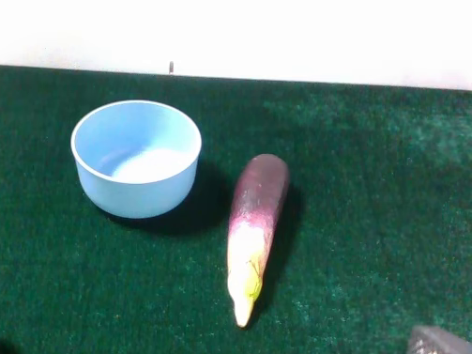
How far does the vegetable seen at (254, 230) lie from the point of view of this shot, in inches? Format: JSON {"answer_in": 18.5}
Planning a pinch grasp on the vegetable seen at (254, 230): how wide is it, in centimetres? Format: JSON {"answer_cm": 3.6}
